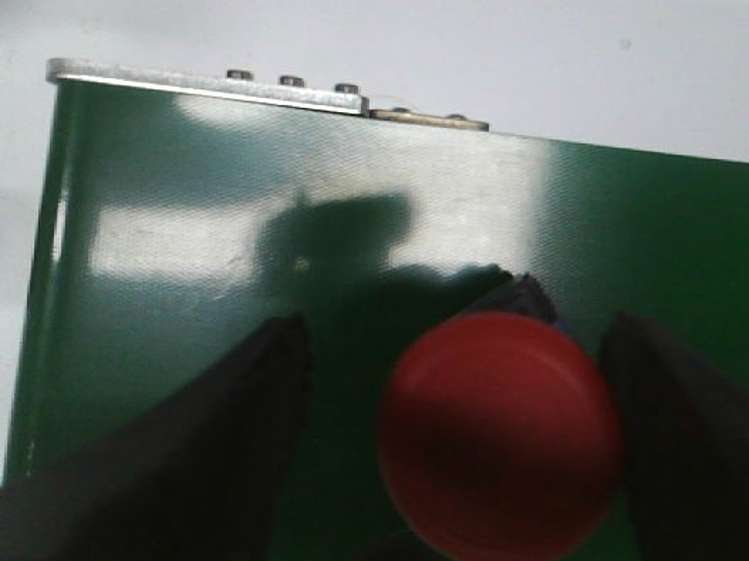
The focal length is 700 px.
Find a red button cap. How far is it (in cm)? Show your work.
Pixel: (500, 455)
Edge pixels: (396, 506), (601, 378)
Size in the image = √((601 − 396)² + (506 − 378)²) = 242 px
True size ≈ 3.8 cm
Depth = focal length × true size / size in the image = 700 × 3.8 / 242 = 11.0 cm
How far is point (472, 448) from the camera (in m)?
0.11
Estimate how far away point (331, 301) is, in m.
0.18
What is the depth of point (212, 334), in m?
0.18
